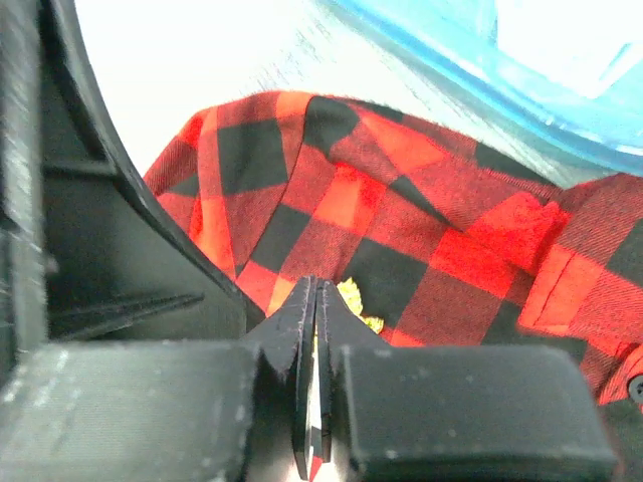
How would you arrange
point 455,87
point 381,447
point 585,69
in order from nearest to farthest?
1. point 381,447
2. point 585,69
3. point 455,87

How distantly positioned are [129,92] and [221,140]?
11.9 centimetres

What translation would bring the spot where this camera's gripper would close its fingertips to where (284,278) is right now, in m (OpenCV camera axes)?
(-0.018, 0.003, 0.066)

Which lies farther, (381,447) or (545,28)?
(545,28)

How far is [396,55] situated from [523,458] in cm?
22.9

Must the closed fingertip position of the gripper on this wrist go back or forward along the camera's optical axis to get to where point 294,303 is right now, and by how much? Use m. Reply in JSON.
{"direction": "back", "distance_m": 0.035}

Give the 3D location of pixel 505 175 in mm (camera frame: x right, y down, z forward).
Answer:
(82, -29, 176)

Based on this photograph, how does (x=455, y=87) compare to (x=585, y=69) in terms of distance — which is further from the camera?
(x=455, y=87)

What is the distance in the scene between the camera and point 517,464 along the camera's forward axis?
0.029m

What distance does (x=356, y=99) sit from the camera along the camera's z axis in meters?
0.208

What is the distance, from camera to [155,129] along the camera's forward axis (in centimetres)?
27.2

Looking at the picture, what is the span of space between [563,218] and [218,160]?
0.171m

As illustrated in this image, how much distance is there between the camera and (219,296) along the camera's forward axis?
0.133 meters

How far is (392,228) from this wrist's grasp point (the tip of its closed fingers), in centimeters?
7.0

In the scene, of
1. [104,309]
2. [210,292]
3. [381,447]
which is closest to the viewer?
[381,447]

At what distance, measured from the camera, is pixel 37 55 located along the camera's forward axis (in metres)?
0.077

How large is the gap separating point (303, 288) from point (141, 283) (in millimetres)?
50

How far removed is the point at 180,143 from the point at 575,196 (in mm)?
208

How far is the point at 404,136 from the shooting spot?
18.6 centimetres

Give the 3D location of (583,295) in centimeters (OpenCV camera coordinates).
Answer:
(9.5, 2.0, 14.2)

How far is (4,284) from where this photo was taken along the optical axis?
7.5 cm

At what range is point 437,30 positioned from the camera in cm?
20.2

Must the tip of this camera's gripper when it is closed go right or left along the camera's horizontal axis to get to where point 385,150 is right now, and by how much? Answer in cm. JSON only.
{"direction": "right", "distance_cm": 3.2}

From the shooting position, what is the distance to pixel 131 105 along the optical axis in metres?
0.284

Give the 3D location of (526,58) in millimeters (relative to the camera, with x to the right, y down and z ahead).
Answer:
(96, -85, 183)

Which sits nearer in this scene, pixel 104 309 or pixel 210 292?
pixel 104 309

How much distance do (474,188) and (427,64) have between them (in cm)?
8.5
